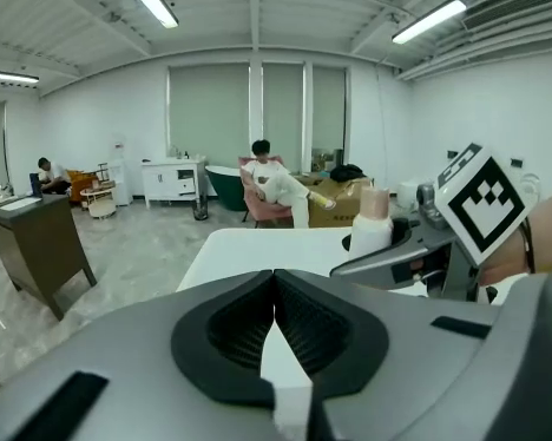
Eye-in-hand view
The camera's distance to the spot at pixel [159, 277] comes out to 1.31m.
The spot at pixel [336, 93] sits 2.73m from the camera.
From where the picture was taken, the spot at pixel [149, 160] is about 2.34m away.
